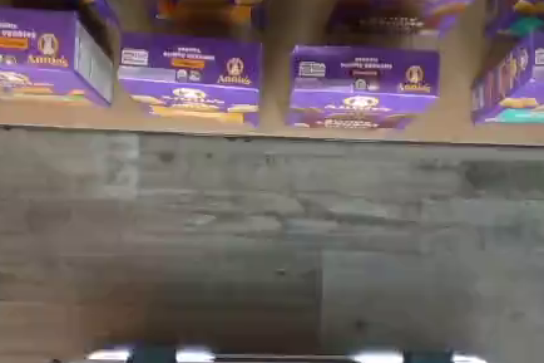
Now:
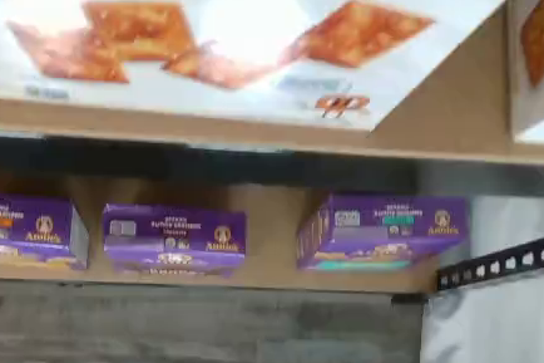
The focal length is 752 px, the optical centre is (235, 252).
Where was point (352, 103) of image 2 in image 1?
out of view
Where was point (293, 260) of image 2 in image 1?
[468, 113]
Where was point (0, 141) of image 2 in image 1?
out of view
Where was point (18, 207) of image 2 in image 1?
[207, 50]
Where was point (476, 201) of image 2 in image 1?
out of view
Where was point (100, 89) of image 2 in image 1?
out of view
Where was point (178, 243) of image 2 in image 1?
[368, 84]
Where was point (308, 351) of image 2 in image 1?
[476, 209]
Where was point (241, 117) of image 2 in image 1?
out of view
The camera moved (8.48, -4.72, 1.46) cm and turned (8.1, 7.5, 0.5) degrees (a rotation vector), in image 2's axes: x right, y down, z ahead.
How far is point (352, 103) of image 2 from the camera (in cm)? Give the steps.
In image 1: out of view, so can't triangulate
Depth by eye: about 26.0 cm
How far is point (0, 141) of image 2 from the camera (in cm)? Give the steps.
In image 1: out of view, so can't triangulate
Depth by eye: about 29.9 cm
